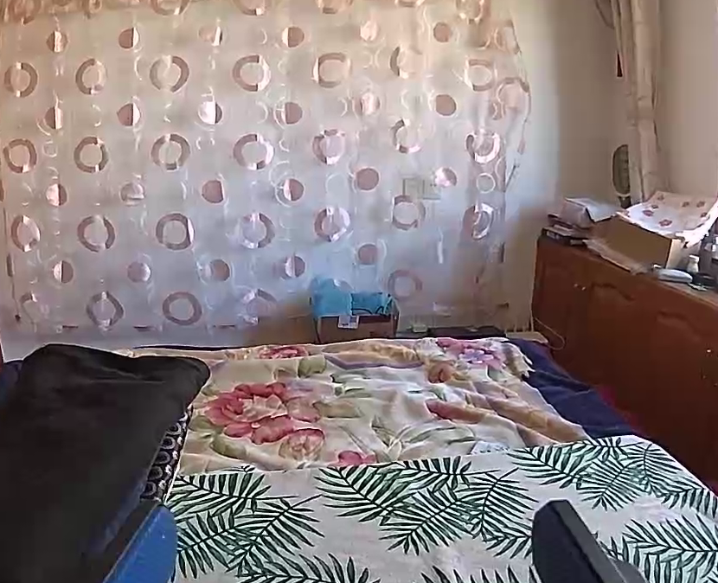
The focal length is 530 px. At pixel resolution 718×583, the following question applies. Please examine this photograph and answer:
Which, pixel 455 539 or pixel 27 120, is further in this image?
pixel 27 120

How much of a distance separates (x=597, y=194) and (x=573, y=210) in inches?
11.99

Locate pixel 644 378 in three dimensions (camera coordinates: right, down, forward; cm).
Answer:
(97.1, 26.4, 161.8)

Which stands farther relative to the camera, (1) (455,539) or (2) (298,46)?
(2) (298,46)

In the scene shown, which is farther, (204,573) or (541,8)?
(541,8)

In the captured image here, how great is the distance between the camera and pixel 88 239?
186.2 centimetres

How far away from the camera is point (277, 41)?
1.860 metres

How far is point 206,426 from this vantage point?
105.3 centimetres

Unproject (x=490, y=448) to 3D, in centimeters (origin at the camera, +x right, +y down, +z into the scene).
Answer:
(25.7, 30.0, 98.9)

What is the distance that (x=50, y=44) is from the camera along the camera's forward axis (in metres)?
1.638

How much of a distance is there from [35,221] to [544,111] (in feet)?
6.913

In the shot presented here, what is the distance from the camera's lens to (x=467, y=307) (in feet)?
7.378

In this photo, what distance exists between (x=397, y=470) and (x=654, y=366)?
144.2 centimetres

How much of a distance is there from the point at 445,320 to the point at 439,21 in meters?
1.253

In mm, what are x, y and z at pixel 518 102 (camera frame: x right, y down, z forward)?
(659, -809, 2089)

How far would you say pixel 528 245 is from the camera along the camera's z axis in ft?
7.378

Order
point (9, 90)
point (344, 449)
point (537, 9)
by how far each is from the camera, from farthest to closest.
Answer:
point (537, 9)
point (9, 90)
point (344, 449)

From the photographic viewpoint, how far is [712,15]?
1528mm

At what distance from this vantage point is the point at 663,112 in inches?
73.61

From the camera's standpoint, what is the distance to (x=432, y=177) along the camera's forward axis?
2096mm

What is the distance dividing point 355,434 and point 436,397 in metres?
0.257

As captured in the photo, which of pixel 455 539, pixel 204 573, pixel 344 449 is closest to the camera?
pixel 204 573

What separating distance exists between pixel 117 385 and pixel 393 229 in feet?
5.951
